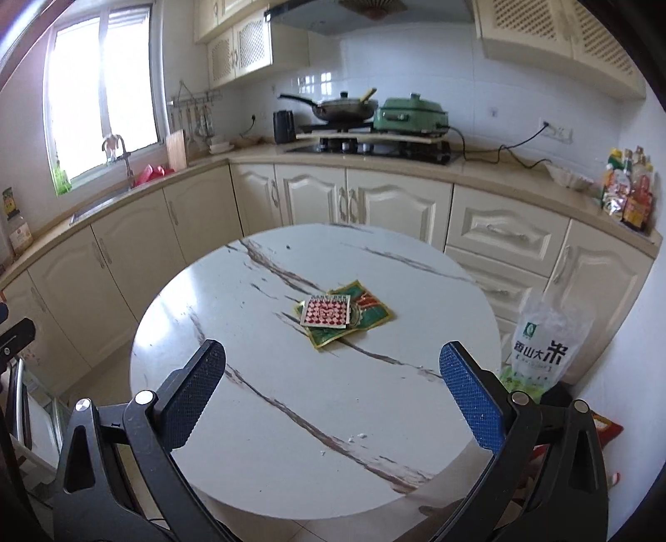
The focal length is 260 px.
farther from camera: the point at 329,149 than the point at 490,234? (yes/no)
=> Yes
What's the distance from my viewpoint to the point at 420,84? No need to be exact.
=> The image puts the point at 420,84 at a depth of 1085 mm.
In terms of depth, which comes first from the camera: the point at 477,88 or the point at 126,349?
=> Depth-wise, of the point at 477,88 and the point at 126,349, the nearer is the point at 477,88.
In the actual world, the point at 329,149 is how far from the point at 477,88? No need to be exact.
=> Measured point to point, the point at 329,149 and the point at 477,88 are 871 mm apart.
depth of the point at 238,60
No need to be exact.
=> The distance between the lens and the point at 238,60 is 1284 mm.
